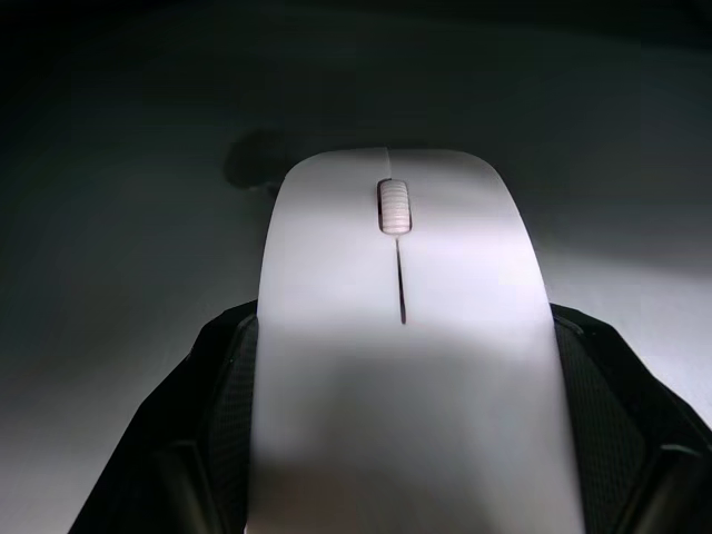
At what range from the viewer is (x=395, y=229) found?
0.294 ft

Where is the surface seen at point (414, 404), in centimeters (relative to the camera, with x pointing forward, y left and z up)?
(7.4, -1.0, -2.4)

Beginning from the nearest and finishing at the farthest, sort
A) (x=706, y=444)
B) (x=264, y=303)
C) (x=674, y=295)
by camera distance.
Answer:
(x=706, y=444)
(x=264, y=303)
(x=674, y=295)

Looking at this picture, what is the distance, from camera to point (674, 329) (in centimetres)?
10.8

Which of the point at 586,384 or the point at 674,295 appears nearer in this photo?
the point at 586,384

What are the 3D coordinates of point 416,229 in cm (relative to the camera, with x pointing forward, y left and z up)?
(9.0, -1.2, 0.7)

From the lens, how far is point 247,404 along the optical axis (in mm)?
75

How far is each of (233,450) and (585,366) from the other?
0.197 feet

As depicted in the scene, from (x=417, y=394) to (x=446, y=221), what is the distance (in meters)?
0.037

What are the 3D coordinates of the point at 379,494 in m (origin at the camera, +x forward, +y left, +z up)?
(0.069, -0.004, -0.037)

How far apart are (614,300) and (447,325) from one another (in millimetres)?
59

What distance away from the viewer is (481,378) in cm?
7.7

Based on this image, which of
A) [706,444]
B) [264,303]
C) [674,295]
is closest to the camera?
[706,444]

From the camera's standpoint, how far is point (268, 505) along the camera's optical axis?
2.76 inches

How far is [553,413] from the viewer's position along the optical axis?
0.077 m

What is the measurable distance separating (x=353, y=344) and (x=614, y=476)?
0.150 ft

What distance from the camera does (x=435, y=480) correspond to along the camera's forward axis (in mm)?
70

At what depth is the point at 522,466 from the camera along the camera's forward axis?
0.072m

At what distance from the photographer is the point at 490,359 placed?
7.8 centimetres

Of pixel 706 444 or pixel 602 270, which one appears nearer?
pixel 706 444

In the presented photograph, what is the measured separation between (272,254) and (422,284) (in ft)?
0.102

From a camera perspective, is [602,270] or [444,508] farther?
[602,270]

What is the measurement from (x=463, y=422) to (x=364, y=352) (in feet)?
0.068
